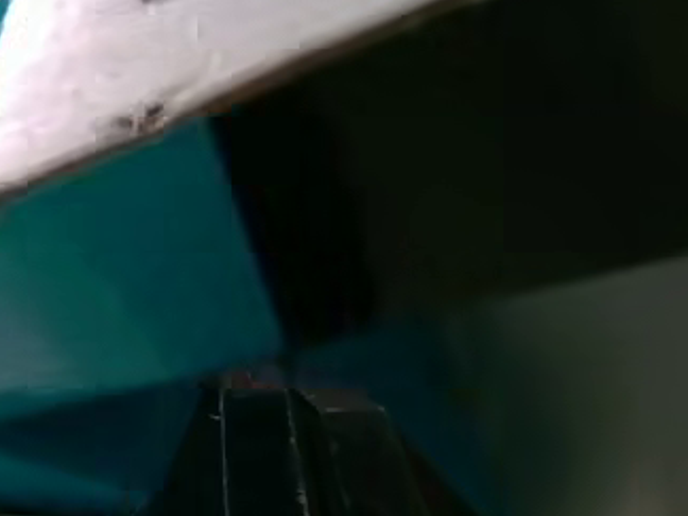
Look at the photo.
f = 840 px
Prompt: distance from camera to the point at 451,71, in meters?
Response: 0.071 meters from the camera.

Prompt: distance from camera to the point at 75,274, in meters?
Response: 0.073 meters from the camera.

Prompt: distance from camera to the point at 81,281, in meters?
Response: 0.074 meters from the camera.

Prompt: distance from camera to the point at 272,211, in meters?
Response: 0.075 meters from the camera.

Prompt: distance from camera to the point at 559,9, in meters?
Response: 0.068 meters from the camera.

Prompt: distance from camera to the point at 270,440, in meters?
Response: 0.075 meters from the camera.

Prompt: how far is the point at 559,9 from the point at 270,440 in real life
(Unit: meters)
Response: I get 0.042 meters.

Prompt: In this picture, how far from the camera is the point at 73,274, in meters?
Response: About 0.073 meters.

